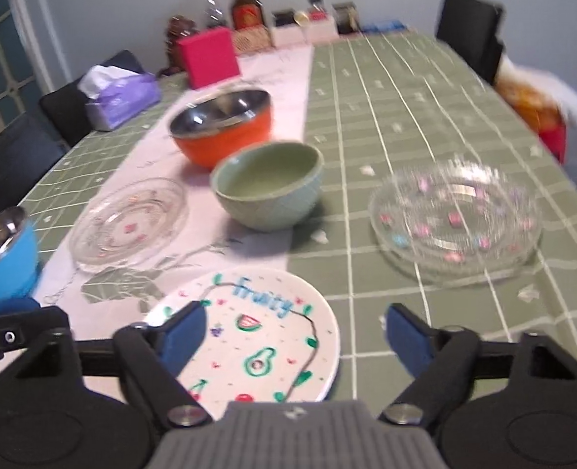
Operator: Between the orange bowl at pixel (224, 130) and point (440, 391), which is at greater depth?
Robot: The orange bowl at pixel (224, 130).
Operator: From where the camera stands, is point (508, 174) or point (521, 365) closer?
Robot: Point (521, 365).
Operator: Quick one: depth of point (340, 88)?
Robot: About 23 inches.
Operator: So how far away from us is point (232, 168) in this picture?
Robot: About 14 inches.
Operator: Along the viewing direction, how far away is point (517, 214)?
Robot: About 11 inches.
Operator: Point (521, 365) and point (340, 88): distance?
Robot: About 24 inches.
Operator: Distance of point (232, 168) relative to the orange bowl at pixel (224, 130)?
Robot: About 2 inches.
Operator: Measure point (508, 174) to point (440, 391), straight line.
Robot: About 13 inches.
